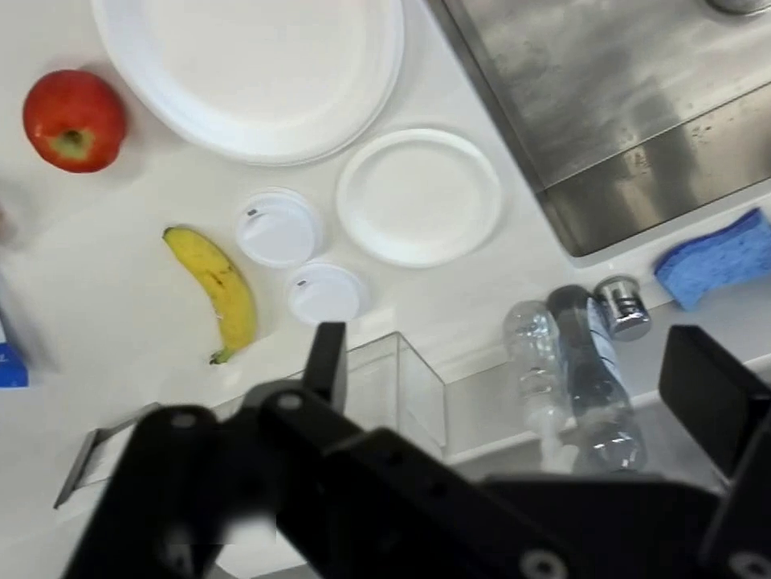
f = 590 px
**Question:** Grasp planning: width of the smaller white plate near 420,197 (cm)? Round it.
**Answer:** 15 centimetres

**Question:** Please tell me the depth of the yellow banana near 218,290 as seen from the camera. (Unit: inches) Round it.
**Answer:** 23 inches

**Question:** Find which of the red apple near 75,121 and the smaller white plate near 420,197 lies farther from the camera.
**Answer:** the smaller white plate

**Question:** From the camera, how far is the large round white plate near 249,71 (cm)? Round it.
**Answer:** 46 centimetres

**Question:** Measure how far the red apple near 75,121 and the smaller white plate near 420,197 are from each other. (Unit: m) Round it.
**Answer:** 0.28 metres

